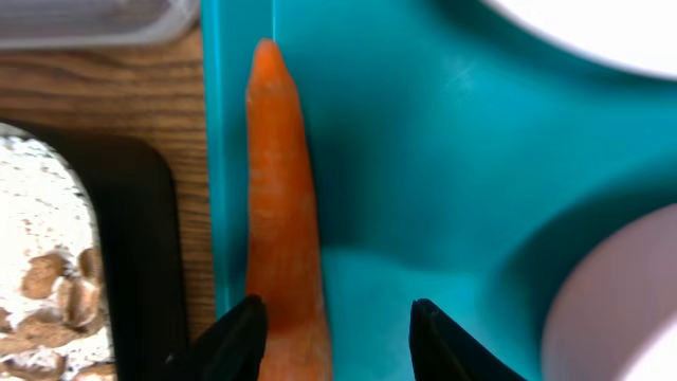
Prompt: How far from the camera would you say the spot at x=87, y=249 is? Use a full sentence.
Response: The z-distance from the camera to the spot at x=87, y=249 is 0.124 meters.

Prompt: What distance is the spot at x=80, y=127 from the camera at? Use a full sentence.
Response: The spot at x=80, y=127 appears at a camera distance of 0.122 meters.

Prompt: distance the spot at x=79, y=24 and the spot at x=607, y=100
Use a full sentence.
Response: The distance of the spot at x=79, y=24 from the spot at x=607, y=100 is about 0.161 meters.

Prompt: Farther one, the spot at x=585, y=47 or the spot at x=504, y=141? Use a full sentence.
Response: Measured from the camera, the farther of the spot at x=585, y=47 and the spot at x=504, y=141 is the spot at x=504, y=141.

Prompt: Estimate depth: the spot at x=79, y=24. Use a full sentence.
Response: From the lens, the spot at x=79, y=24 is about 0.109 meters away.

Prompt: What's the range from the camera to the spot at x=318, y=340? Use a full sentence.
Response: The spot at x=318, y=340 is at a depth of 0.104 meters.

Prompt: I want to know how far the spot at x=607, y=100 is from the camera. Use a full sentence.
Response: The image puts the spot at x=607, y=100 at a depth of 0.095 meters.

